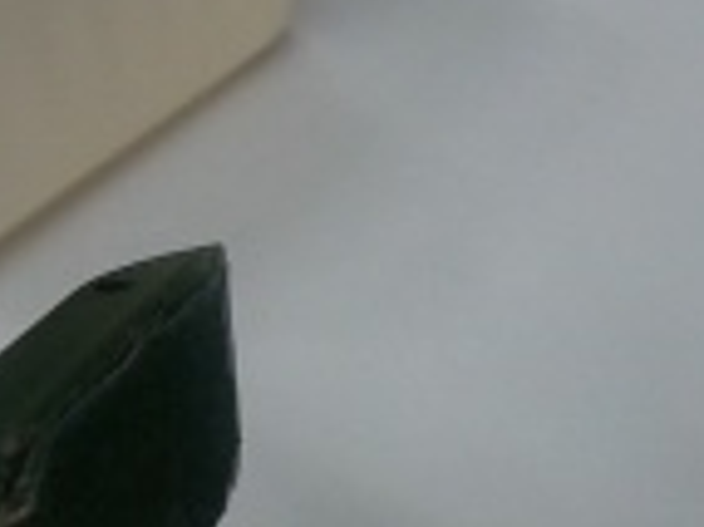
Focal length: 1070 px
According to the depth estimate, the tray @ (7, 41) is 20.3 centimetres from the camera.
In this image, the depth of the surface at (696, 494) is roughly 18.0 centimetres.
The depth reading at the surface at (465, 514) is 18.1 centimetres.
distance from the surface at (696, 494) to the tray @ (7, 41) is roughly 14.6 centimetres
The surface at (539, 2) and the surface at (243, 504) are 17.3 centimetres apart.
